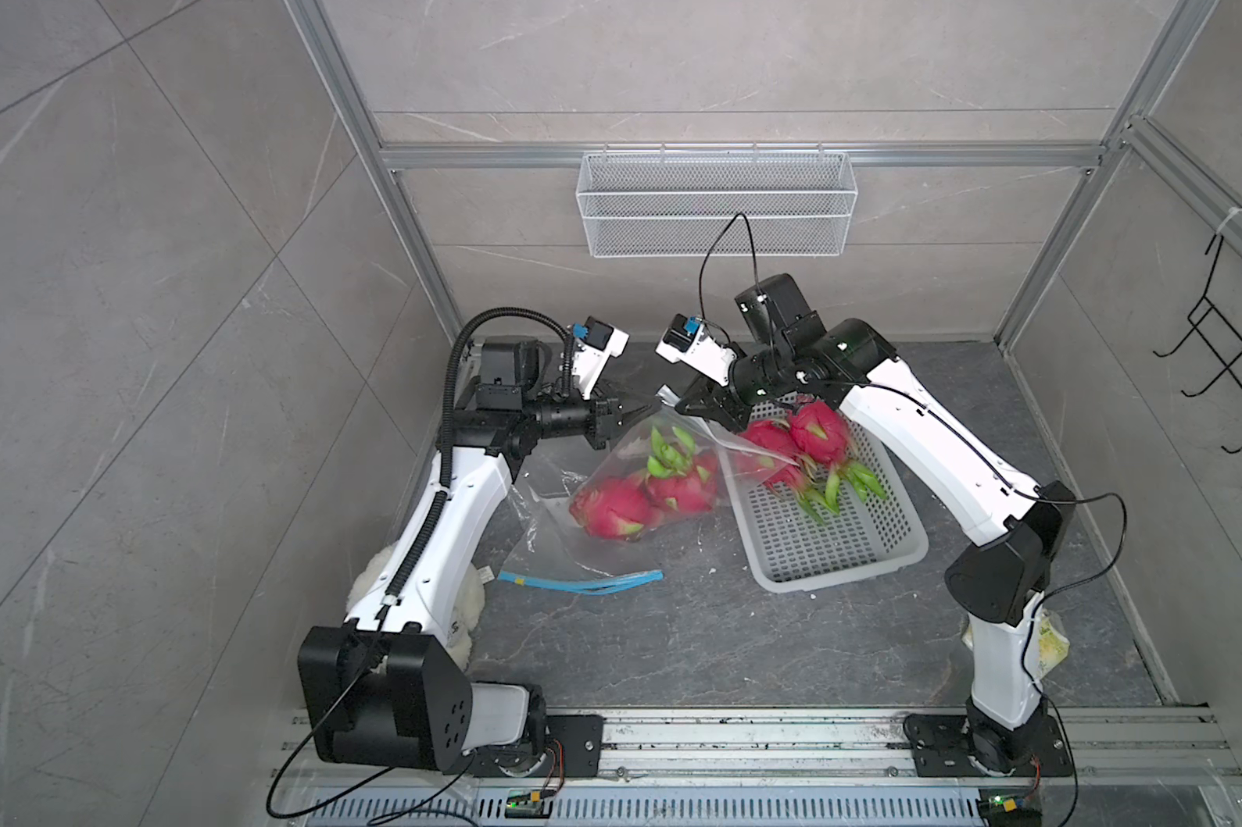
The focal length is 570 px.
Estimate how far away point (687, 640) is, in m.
0.841
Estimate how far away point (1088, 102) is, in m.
0.888
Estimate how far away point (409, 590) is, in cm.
43.6
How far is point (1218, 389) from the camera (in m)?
0.768
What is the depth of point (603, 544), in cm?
92.4
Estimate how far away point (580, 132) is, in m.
0.918
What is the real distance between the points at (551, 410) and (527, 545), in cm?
34.2
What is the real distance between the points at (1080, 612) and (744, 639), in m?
0.515
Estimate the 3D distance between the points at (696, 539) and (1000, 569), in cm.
53.5
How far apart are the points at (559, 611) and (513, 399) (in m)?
0.420
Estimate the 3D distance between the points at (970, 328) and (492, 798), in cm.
119.6
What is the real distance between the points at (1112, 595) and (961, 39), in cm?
89.9
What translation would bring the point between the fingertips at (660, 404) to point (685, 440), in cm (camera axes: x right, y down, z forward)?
3.0, 5.4, 6.7
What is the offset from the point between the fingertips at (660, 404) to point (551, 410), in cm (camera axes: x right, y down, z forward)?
-11.7, 0.5, -8.7
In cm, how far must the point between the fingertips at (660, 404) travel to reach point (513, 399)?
19.4
